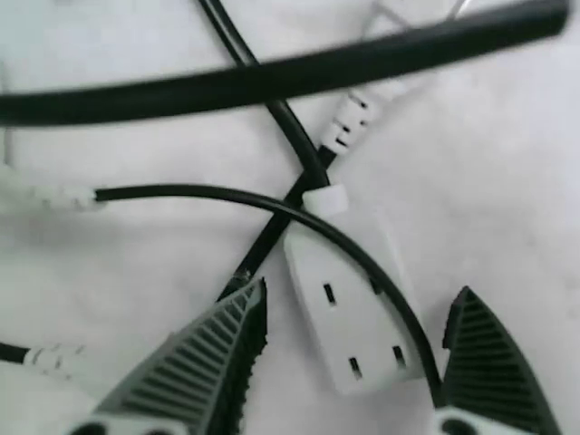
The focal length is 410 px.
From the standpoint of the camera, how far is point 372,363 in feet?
0.349

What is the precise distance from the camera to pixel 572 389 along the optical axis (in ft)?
0.424

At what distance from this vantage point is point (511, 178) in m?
0.113

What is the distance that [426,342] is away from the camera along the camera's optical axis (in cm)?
10.2

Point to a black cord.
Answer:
(362, 263)

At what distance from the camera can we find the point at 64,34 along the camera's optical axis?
110 millimetres

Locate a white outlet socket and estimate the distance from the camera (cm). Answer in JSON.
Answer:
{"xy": [349, 321], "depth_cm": 10.4}

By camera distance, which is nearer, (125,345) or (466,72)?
(466,72)

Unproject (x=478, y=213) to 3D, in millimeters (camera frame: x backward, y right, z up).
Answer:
(-116, 53, 1)

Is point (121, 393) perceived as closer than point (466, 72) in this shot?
Yes

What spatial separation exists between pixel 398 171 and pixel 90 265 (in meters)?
0.096

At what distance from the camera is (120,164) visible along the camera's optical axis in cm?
11.7

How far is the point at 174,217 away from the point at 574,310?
4.80 inches

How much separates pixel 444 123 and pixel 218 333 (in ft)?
0.261

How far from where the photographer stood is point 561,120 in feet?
0.357

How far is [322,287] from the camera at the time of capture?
0.338 feet

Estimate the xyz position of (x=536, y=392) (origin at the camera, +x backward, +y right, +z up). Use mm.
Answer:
(-85, 51, -36)

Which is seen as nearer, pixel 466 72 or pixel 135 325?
pixel 466 72

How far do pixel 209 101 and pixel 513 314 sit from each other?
0.376 feet
